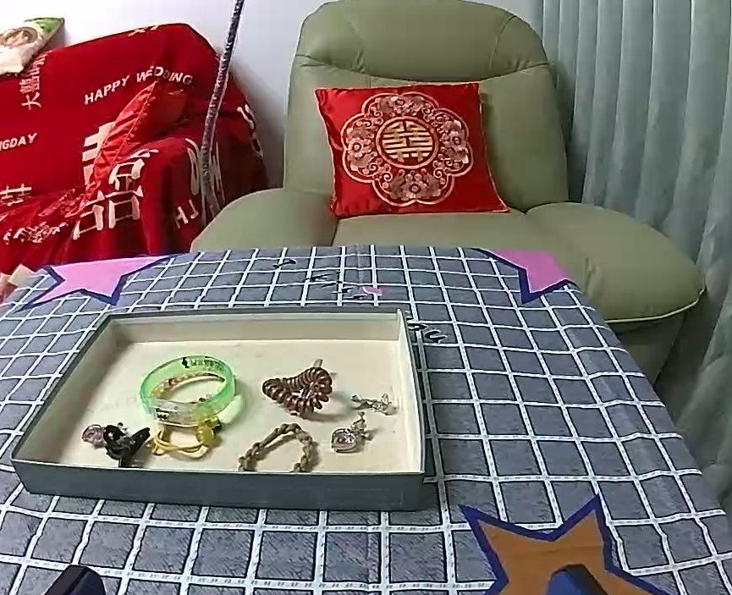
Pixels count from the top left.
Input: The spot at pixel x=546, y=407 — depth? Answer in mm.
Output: 414 mm.
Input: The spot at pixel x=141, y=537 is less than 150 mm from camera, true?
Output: Nope.
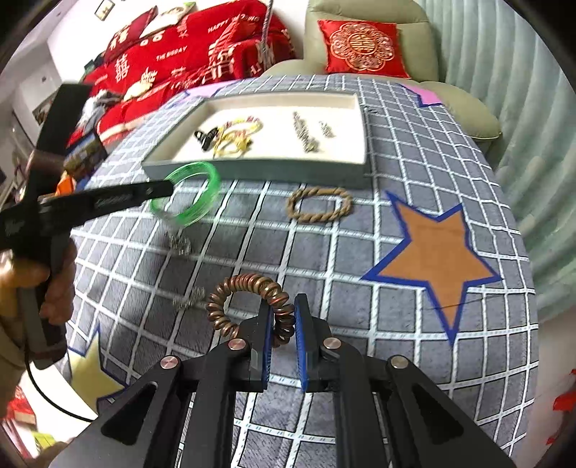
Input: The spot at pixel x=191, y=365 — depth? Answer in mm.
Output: 66 mm.
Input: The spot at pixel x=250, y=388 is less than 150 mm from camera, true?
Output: Yep.
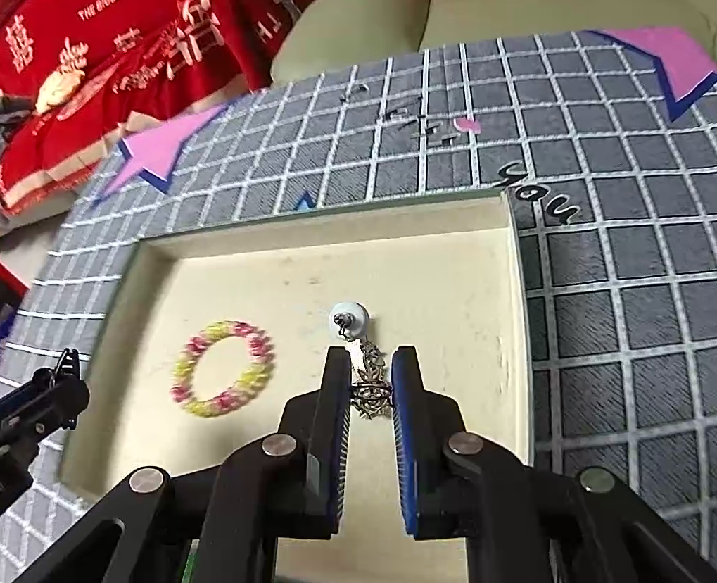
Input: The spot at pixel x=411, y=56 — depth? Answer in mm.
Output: 403 mm.
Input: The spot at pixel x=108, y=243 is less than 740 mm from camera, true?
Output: Yep.
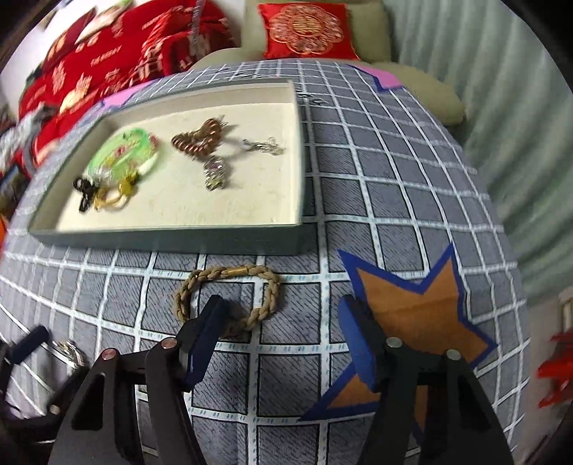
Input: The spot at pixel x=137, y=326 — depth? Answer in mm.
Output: 115 mm.
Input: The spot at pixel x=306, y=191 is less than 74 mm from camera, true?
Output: Nope.
